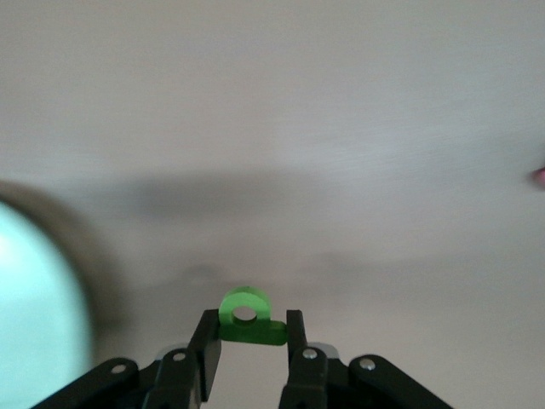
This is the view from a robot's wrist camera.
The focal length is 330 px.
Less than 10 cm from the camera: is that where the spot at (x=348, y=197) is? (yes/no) No.
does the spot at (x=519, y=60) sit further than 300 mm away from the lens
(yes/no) No.
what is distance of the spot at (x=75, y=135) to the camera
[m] Approximately 0.219 m.
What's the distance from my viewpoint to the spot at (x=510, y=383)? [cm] Approximately 22.9 cm.
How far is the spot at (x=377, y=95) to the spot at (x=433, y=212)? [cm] Approximately 8.5 cm.
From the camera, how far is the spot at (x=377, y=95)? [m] Approximately 0.213 m.
